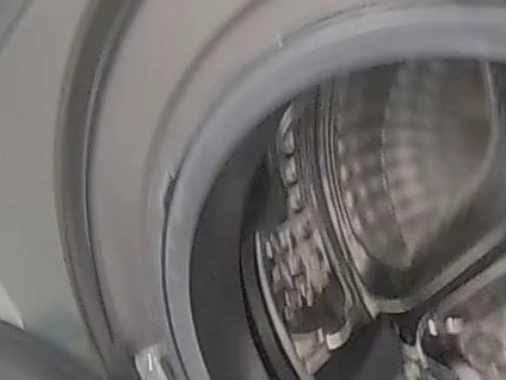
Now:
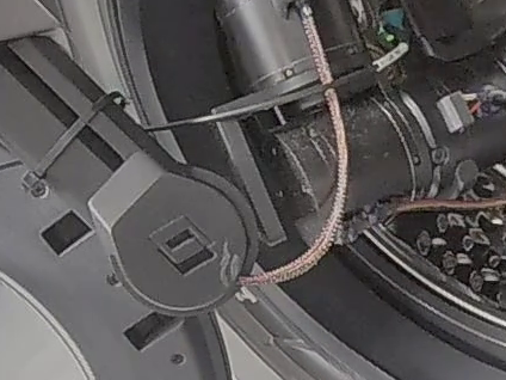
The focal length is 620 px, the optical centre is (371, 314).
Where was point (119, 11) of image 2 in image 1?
[174, 238]
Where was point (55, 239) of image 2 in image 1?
out of view
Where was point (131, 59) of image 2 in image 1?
[177, 283]
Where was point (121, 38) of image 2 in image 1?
[168, 264]
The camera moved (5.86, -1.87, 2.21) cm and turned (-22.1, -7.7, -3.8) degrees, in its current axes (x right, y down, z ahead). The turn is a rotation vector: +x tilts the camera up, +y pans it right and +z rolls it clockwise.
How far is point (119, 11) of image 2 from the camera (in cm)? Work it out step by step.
Same point in image 1: (174, 238)
Lens distortion: too large to triangulate
Estimated depth ≈ 24.4 cm
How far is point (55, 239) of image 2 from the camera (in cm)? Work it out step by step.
Same point in image 1: out of view, so can't triangulate
Estimated depth ≈ 32.7 cm
